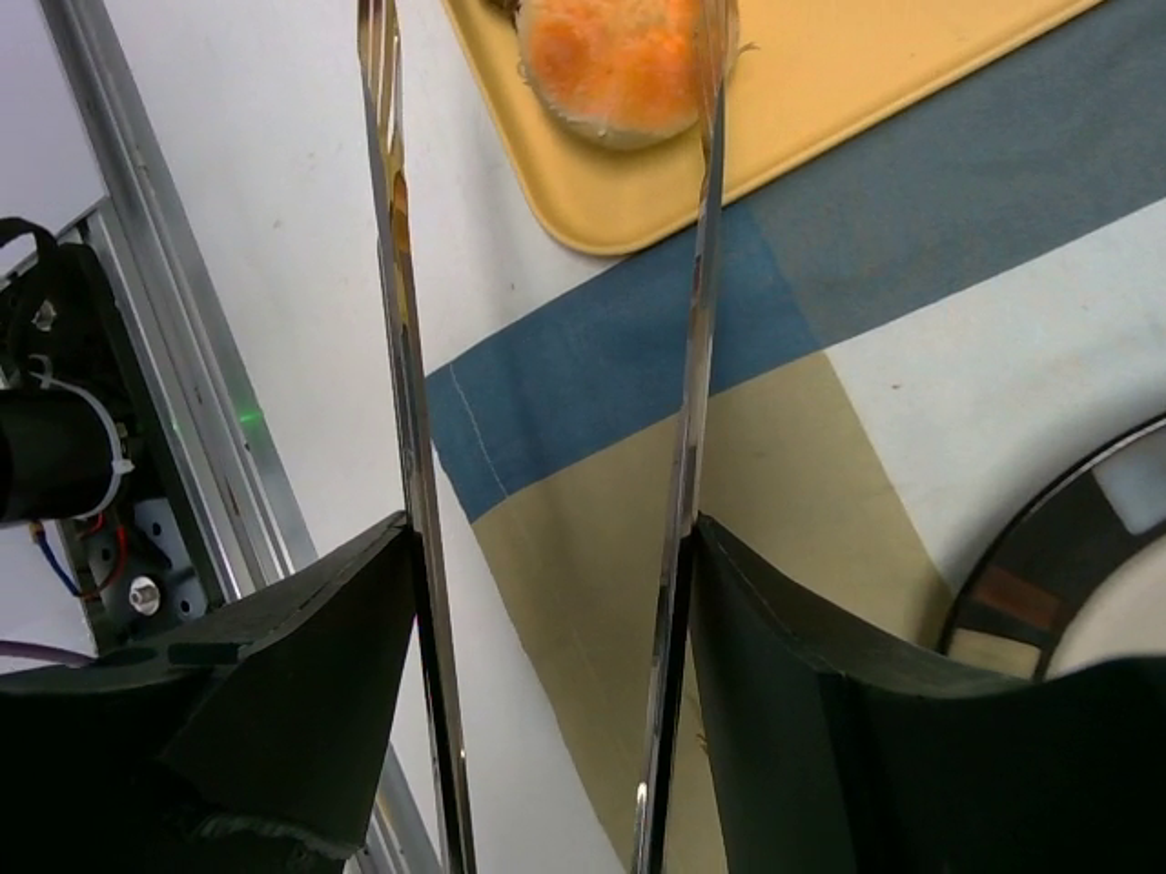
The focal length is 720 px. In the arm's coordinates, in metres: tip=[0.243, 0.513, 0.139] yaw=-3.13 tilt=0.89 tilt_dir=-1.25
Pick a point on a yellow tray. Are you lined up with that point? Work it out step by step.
Yellow tray: pixel (835, 64)
Going straight down, the gripper lands at: (674, 478)
Error right in the picture ~ 0.052 m
Error up in the picture ~ 0.135 m
Picture right, in the arm's axes = (cos(yaw), sin(yaw)) = (cos(-3.13), sin(-3.13)) = (-1.000, -0.012)
Picture up, in the arm's axes = (-sin(yaw), cos(yaw)) = (0.012, -1.000)
Move = error right * picture right + error up * picture up = 0.052 * (-1.000, -0.012) + 0.135 * (0.012, -1.000) = (-0.050, -0.136) m
Target = tip + move = (0.243, 0.513) + (-0.050, -0.136) = (0.193, 0.377) m
Length of the move = sqrt((-0.050)**2 + (-0.136)**2) = 0.145 m
Lined up (within 0.02 m)? 0.145 >= 0.02, so no
